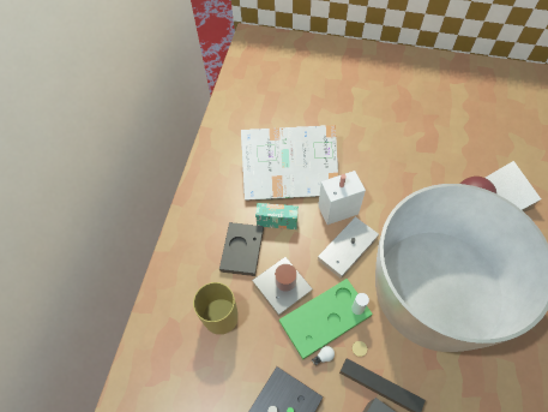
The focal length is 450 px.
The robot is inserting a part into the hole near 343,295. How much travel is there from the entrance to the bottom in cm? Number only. 0.7
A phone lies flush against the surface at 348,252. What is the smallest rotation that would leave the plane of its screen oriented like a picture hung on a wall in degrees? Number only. 90
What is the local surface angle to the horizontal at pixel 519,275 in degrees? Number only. 82
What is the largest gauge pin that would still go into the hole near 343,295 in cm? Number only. 2.5
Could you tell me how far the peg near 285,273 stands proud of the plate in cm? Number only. 3.2
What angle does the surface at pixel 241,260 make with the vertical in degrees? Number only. 90
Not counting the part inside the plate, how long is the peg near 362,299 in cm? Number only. 4.7
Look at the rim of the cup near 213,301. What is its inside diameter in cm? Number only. 5.6
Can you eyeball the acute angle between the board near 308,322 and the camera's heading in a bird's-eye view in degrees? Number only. 61
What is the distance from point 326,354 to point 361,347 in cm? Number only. 6.0
